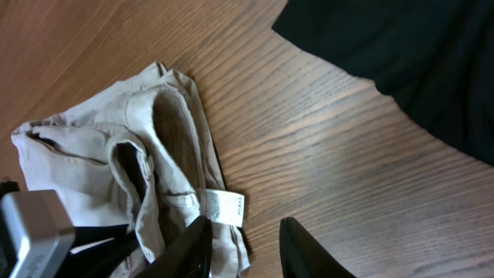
Input: To get the tool pointing straight at the black garment at (414, 45), which way do I go and by how much in centimetres? Return JSON. Use signs: + is right and down.
Output: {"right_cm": 12.7, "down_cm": -5.7}
Input: How much lateral travel brings the tool tip in line with the small white tag in centimetres? Return JSON. Count right as positive.
Output: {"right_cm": -2.6}
Input: tcp to the black garment at (414, 45) along the approach axis, how far
Use centimetres. Return JSON.
Output: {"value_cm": 12.8}
